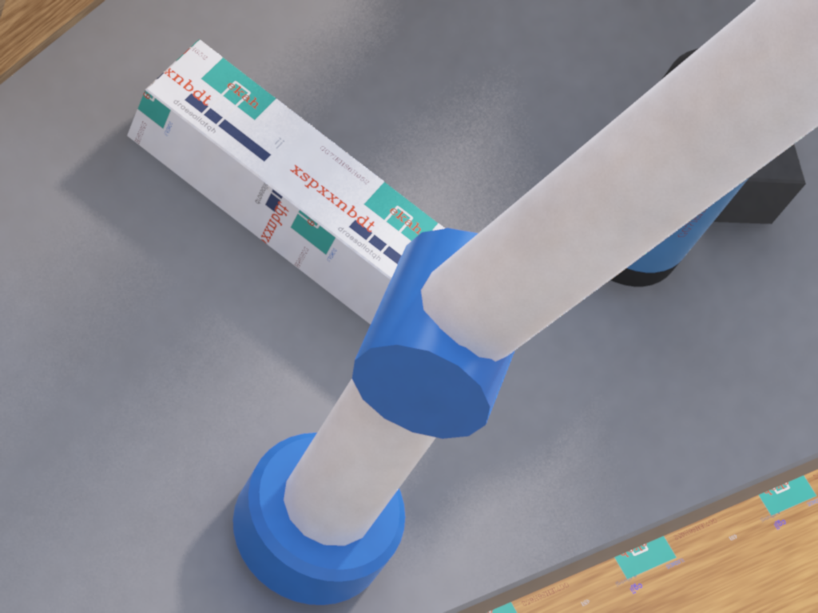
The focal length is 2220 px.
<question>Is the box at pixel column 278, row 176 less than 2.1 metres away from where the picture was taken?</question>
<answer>yes</answer>
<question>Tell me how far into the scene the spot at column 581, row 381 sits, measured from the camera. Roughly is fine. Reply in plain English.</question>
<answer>From the lens, the spot at column 581, row 381 is about 1.12 metres away.</answer>
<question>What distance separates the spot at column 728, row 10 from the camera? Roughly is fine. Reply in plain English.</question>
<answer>The spot at column 728, row 10 appears at a camera distance of 1.29 metres.</answer>
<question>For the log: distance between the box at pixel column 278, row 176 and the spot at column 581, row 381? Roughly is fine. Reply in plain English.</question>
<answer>The distance from the box at pixel column 278, row 176 to the spot at column 581, row 381 is 0.19 metres.</answer>
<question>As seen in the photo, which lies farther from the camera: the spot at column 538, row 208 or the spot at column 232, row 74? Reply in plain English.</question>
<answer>In this photo, of the spot at column 538, row 208 and the spot at column 232, row 74, the more distant one is the spot at column 232, row 74.</answer>
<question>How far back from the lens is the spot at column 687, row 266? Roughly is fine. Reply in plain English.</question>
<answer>The distance from the camera to the spot at column 687, row 266 comes out to 1.18 metres.</answer>
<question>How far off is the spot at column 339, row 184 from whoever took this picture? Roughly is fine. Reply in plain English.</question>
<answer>In camera coordinates, the spot at column 339, row 184 has a depth of 1.08 metres.</answer>
